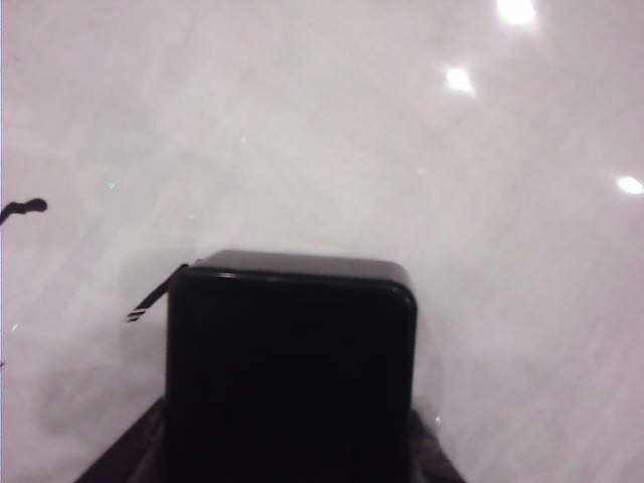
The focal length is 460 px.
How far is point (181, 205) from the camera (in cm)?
11.6
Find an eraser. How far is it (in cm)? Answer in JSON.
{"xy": [292, 372], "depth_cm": 9.5}
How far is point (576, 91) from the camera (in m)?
0.108
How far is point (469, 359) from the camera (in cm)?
11.7
